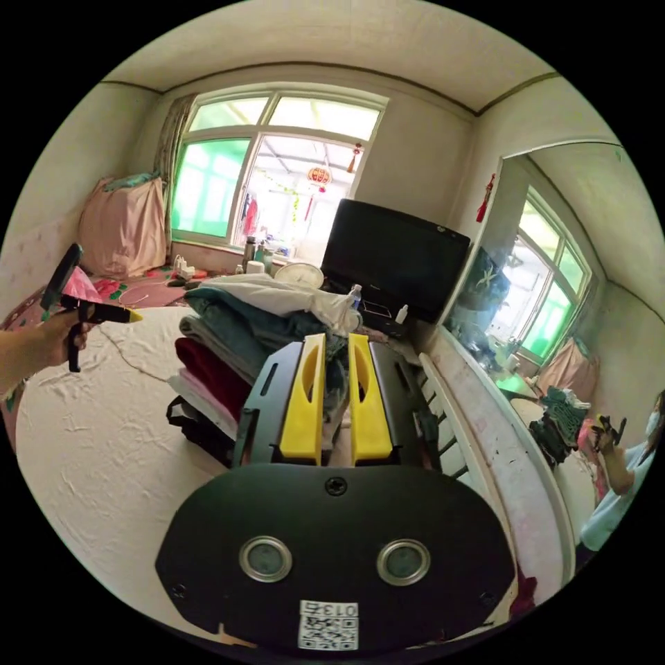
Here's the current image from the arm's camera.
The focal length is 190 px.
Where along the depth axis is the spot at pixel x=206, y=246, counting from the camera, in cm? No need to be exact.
Around 123 cm.
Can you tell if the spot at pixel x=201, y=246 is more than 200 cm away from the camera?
Nope.
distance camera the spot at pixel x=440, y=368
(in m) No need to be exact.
Around 0.83 m.
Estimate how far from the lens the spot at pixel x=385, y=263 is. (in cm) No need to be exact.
Around 100 cm.
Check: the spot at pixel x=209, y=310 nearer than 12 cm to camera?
Nope.
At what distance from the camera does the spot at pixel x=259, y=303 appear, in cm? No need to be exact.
Around 24 cm.
